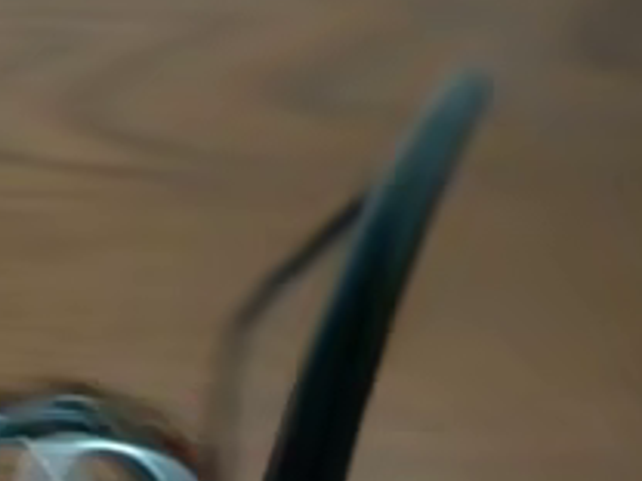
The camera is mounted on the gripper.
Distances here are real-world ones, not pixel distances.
Question: What's the distance between the spot at pixel (430, 386) and the spot at pixel (131, 168)?
Answer: 17.9 cm

Question: How far from the spot at pixel (199, 161) is the spot at pixel (35, 479)?
Answer: 17.1 cm

Question: What's the distance to the spot at pixel (199, 161) from the camera position?
Answer: 48.4 cm

Question: Please report the distance between the lens and the spot at pixel (513, 439).
Answer: 42.9 cm

Question: How much is the distance from the spot at pixel (78, 266) to the spot at pixel (513, 439)?
Answer: 21.7 cm

Question: Are the camera and the spot at pixel (430, 386) separated by more than 30 cm? (yes/no)
Answer: yes

